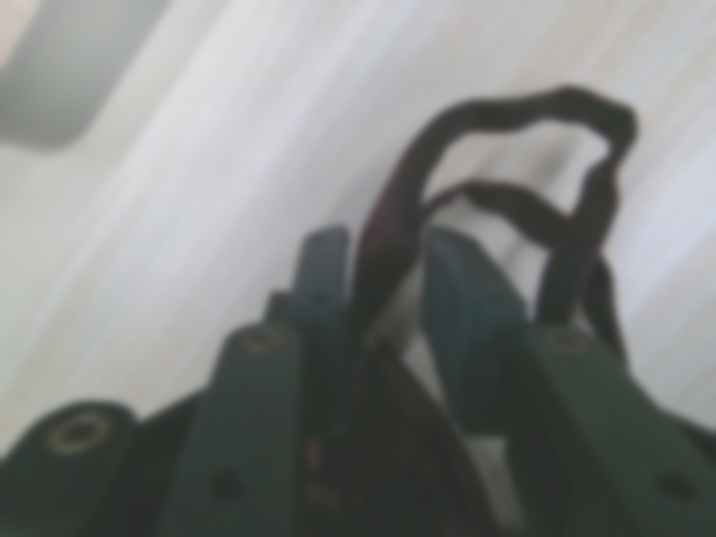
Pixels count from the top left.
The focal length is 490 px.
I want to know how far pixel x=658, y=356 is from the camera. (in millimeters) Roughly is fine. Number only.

114

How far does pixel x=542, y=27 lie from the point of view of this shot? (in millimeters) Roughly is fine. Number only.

116

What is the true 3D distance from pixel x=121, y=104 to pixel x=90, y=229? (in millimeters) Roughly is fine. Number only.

36

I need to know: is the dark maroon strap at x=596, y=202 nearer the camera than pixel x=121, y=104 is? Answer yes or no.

yes

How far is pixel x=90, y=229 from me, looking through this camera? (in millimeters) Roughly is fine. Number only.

135

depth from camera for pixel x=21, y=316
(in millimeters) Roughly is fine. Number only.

140

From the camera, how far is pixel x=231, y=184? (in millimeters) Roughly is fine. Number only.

129

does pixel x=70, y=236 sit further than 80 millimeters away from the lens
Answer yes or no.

yes

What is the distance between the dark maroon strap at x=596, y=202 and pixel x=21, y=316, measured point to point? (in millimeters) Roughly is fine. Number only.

156

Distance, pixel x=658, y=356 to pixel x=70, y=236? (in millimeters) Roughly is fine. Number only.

157

